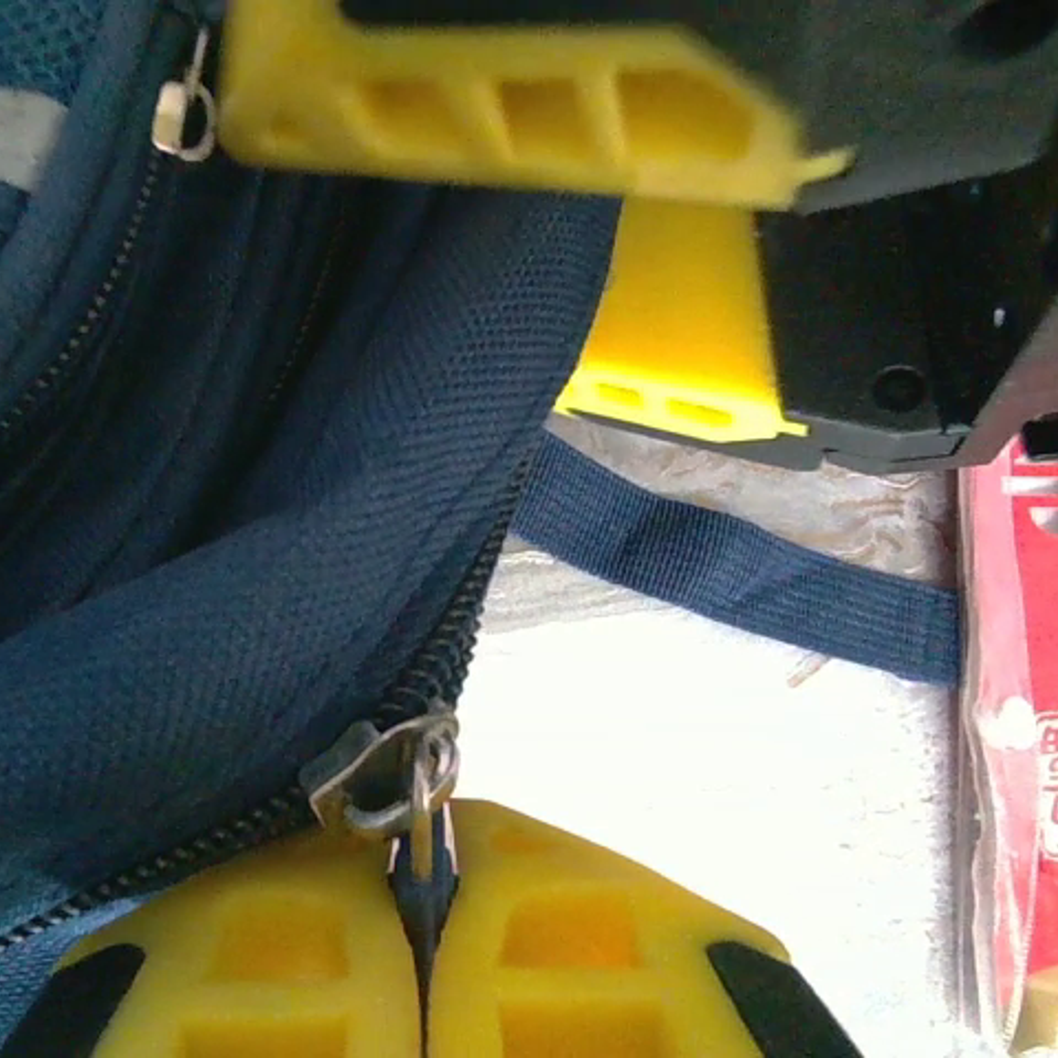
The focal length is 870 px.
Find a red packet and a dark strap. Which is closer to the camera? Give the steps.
Red packet: pixel (1030, 516), depth: about 22.0 cm
Dark strap: pixel (702, 560), depth: about 19.6 cm
Compare the depths: 19.6 < 22.0
Closer to the camera: dark strap
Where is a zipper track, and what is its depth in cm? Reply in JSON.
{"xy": [437, 671], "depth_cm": 8.5}
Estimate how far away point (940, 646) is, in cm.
21.1
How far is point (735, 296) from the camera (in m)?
0.115
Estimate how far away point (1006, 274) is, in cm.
8.1
